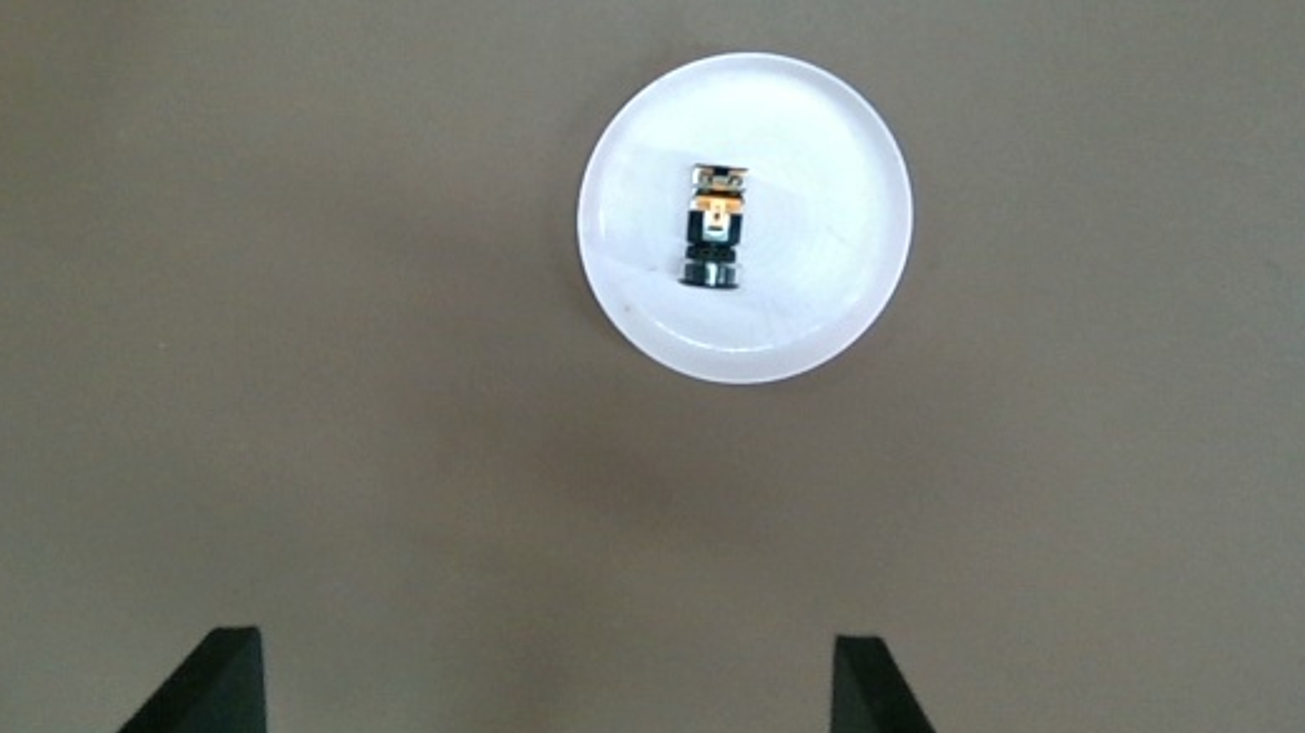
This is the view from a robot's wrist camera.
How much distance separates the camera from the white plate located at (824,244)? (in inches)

around 21.7 in

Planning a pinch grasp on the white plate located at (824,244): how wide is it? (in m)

around 0.183 m

